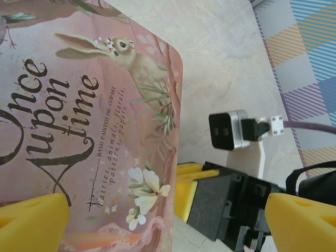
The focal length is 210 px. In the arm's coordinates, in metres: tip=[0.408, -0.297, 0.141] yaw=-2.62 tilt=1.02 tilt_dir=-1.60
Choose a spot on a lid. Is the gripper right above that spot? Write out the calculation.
Lid: at (79, 104)
Going straight down, the gripper lands at: (127, 204)
Error right in the picture ≈ -0.035 m
Error up in the picture ≈ 0.051 m
Picture right, in the arm's axes = (cos(yaw), sin(yaw)) = (cos(-2.62), sin(-2.62)) = (-0.867, -0.498)
Picture up, in the arm's axes = (-sin(yaw), cos(yaw)) = (0.498, -0.867)
Move = error right * picture right + error up * picture up = -0.035 * (-0.867, -0.498) + 0.051 * (0.498, -0.867) = (0.056, -0.027) m
Goal = tip + move = (0.408, -0.297) + (0.056, -0.027) = (0.464, -0.324) m
Length of the move = sqrt(0.056^2 + (-0.027)^2) = 0.062 m
Lined up (within 0.02 m)? 0.062 >= 0.02, so no
